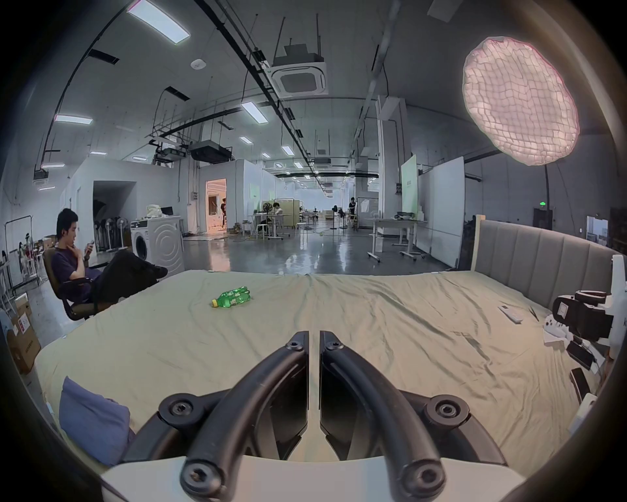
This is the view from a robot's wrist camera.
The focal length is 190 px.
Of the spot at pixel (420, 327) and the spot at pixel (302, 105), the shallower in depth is the spot at pixel (420, 327).
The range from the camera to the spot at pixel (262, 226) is 5.7 metres.
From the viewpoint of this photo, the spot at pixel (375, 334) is 0.5 metres away.
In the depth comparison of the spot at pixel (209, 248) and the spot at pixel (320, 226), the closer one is the spot at pixel (209, 248).
